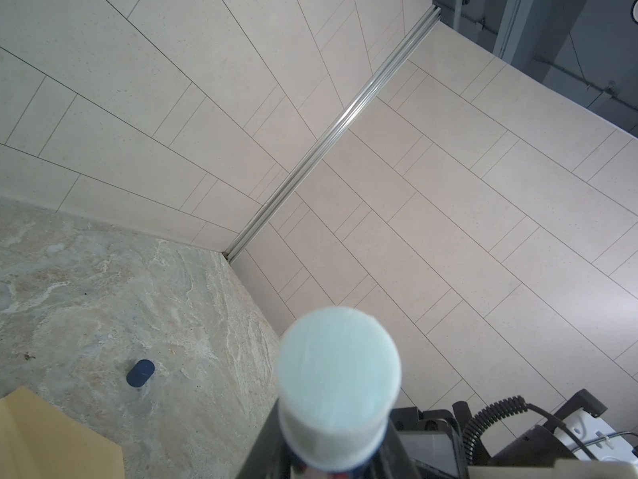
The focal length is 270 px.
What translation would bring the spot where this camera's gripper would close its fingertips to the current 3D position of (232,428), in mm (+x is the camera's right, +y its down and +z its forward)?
(-142, 233, 334)

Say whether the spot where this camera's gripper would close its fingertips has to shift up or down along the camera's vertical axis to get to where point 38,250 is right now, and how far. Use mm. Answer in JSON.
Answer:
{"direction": "up", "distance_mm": 40}

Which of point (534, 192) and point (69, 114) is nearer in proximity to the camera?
point (69, 114)

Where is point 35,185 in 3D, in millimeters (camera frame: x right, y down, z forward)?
(-489, -87, 474)

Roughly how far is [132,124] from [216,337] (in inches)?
16.37

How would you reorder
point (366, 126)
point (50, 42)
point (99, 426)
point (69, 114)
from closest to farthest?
1. point (99, 426)
2. point (50, 42)
3. point (69, 114)
4. point (366, 126)

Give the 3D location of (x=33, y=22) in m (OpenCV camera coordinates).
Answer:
(-0.372, -0.264, 0.371)

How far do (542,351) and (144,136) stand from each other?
0.96 metres

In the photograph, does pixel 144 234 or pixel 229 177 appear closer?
pixel 144 234

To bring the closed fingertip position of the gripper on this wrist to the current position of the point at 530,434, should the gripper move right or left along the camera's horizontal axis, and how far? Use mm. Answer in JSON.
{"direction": "right", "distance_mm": 153}

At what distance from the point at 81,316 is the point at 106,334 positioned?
40 mm

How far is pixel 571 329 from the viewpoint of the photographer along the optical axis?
586mm

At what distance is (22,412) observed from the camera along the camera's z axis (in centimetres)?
26.2

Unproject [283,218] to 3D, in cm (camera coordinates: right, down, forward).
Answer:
(-11.8, -6.1, 89.4)

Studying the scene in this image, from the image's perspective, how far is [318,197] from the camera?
34.01 inches

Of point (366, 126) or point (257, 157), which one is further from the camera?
point (366, 126)

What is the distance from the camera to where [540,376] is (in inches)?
23.16

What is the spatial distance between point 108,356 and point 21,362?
0.09m

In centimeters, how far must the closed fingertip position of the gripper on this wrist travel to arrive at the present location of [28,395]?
35.9

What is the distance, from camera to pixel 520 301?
62.9 cm

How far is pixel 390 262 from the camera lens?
29.56 inches

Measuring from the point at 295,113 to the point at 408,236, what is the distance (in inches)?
17.44

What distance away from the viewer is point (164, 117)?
0.54 m

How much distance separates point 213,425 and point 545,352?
71.1 centimetres

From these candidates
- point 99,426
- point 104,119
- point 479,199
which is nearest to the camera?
point 99,426

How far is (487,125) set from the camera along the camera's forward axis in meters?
0.73

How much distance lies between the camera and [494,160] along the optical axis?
70.9 cm
